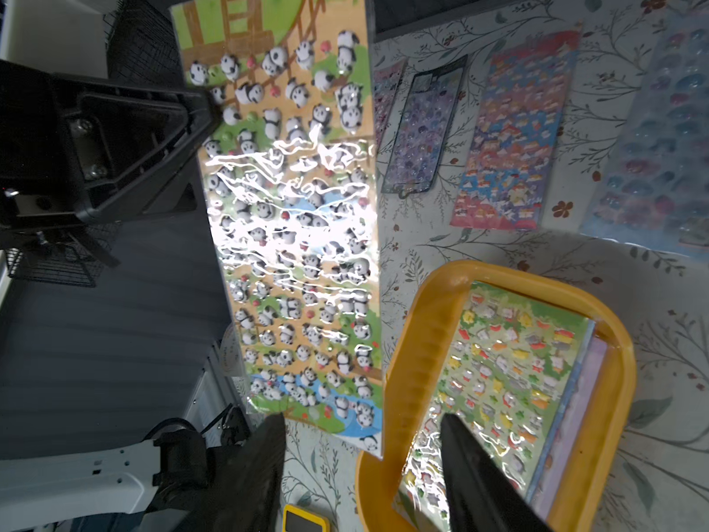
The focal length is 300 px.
The axial distance from the jaws to the panda sticker sheet at (278,58) is 83 mm.
Centering the tool tip on the panda sticker sheet at (278,58) calls for a sideways translation of 37 mm left.
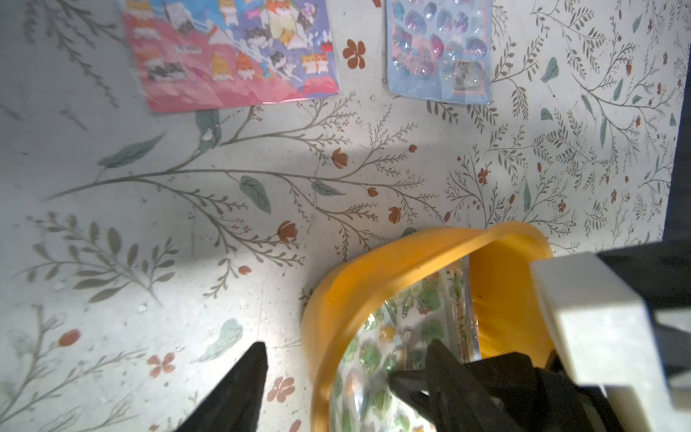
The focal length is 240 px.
The axial distance from the jaws to the top pink cat sheet at (219,53) is 77 mm.
Centering the tool tip on the top pink cat sheet at (219,53) calls for a sideways translation of 61 mm left.
